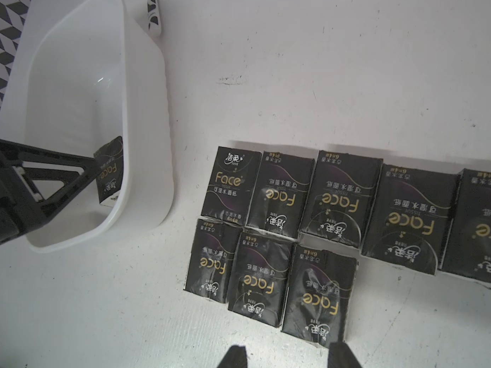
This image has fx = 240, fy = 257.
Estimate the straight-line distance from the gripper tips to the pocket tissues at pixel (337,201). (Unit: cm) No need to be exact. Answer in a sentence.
The pocket tissues at pixel (337,201) sits 10cm from the gripper's fingertips.
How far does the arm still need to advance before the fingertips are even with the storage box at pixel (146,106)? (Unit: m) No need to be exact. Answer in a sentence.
The storage box at pixel (146,106) lies ahead of the gripper tips, along the gripper axis, by 0.19m.
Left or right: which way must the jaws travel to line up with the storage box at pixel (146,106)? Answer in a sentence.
Measured against the claw, the storage box at pixel (146,106) lies left.
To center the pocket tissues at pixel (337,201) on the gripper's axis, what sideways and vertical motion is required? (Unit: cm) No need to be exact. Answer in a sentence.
In the gripper frame, pointing the fingers straight at the pocket tissues at pixel (337,201) calls for a shift of 4cm to the right and 2cm up.
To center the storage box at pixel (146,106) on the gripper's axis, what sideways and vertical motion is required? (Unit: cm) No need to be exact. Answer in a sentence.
In the gripper's own frame, pointing the fingers straight at the storage box at pixel (146,106) calls for a shift of 12cm to the left and 7cm up.
